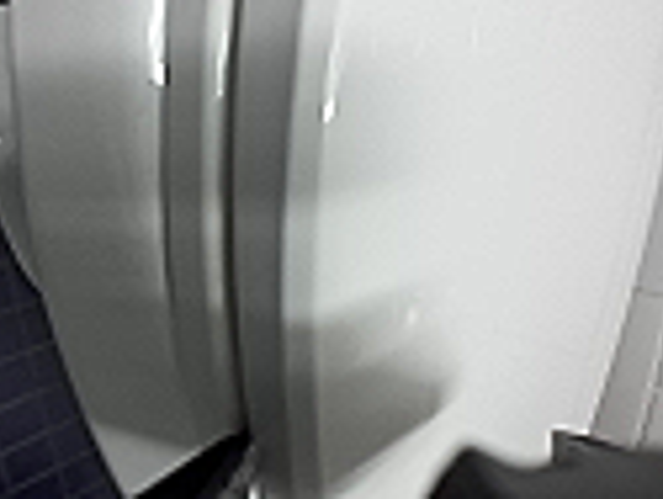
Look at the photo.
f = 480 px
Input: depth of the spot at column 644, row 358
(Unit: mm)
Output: 404 millimeters
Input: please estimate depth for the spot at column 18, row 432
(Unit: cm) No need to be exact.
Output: 50 centimeters
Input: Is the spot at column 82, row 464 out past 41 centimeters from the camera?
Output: Yep
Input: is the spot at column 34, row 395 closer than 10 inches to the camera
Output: Nope
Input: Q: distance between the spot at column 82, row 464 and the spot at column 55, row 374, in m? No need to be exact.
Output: 0.13 meters
